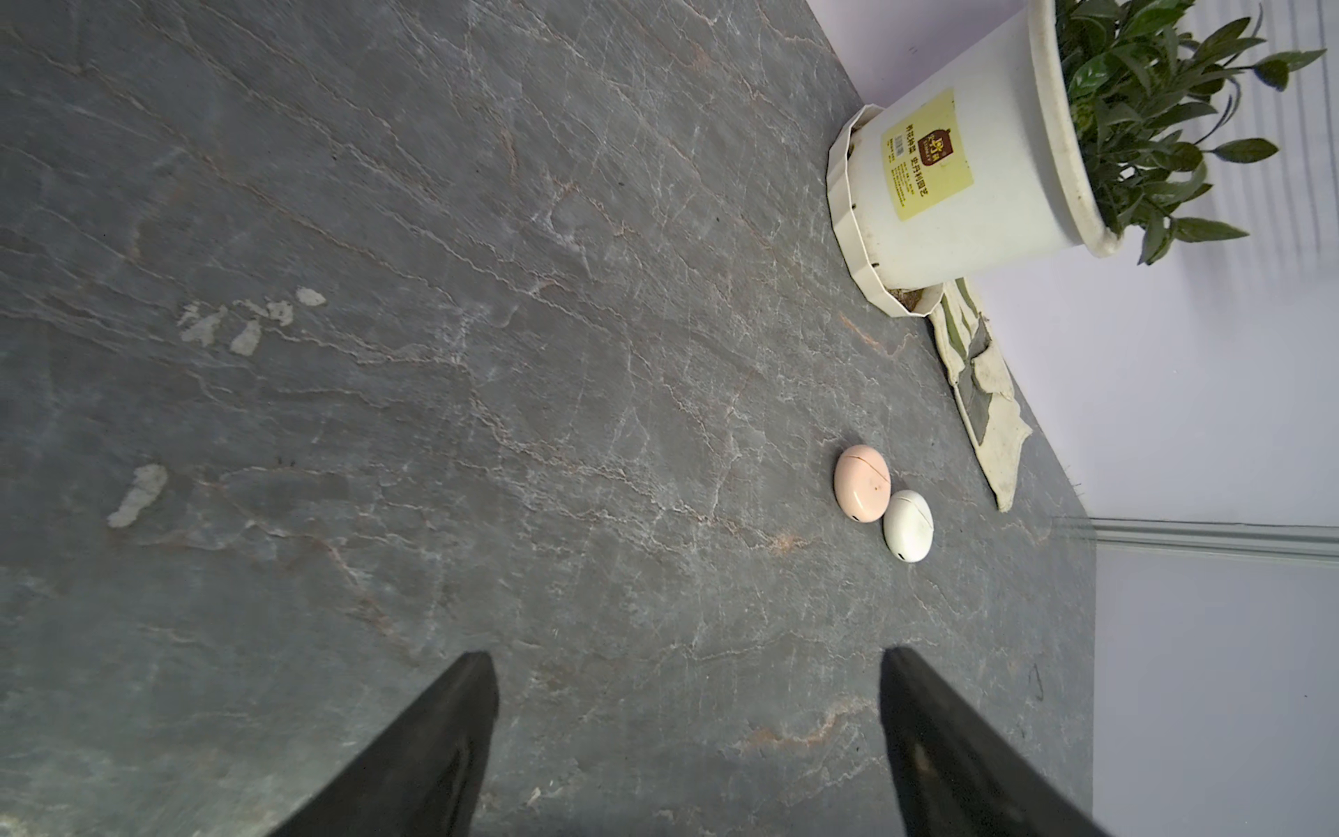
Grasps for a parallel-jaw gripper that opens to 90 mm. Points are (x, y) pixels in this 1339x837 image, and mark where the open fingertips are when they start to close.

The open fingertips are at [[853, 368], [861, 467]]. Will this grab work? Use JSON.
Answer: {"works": false, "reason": "finger_hits_object"}

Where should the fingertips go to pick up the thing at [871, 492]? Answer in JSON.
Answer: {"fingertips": [[850, 430], [856, 535]]}

